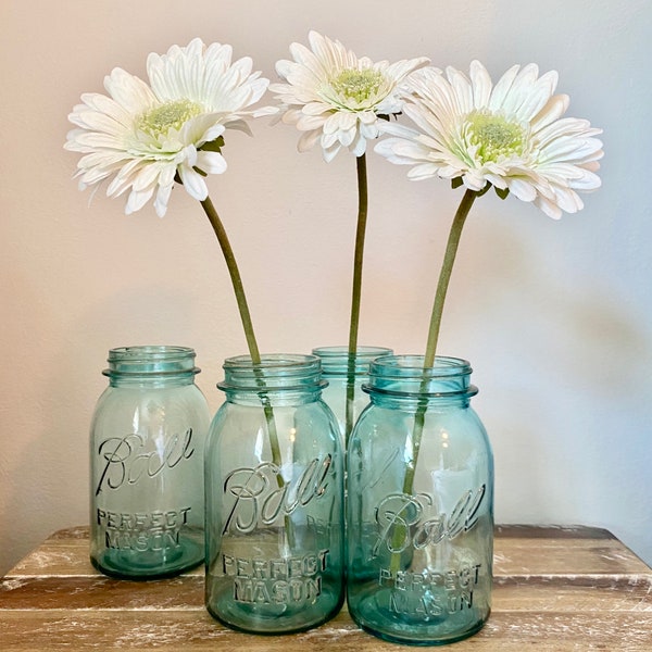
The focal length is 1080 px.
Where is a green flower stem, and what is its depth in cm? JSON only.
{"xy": [433, 346], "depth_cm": 69.4}
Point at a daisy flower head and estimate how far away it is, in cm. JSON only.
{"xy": [498, 137], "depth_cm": 65.6}
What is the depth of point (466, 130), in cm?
66.2
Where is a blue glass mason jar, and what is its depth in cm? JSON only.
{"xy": [421, 505], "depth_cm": 69.1}
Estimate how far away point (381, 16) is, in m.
0.906
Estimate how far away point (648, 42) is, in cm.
90.3
